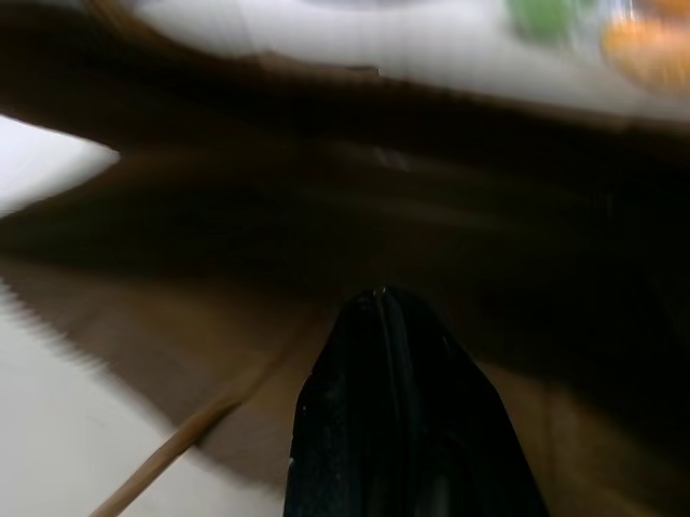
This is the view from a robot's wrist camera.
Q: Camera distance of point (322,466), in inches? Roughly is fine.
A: 2 in
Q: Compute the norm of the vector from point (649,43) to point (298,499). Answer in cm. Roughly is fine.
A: 40 cm
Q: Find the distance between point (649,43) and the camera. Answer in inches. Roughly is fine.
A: 12 in
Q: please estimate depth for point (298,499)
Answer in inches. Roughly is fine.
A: 2 in
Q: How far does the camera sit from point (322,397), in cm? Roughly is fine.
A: 6 cm
